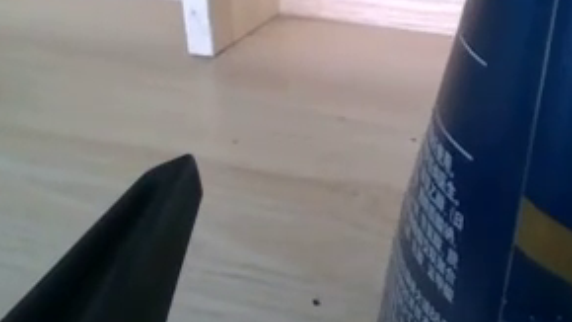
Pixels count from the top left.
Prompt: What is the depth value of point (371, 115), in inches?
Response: 14.2 inches

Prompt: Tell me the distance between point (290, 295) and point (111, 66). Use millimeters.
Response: 256 millimeters

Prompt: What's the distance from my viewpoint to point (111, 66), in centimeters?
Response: 44.0 centimeters

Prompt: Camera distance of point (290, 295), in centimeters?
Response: 23.5 centimeters

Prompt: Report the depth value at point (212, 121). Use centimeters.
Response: 36.2 centimeters

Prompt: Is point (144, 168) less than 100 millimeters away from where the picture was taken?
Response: No

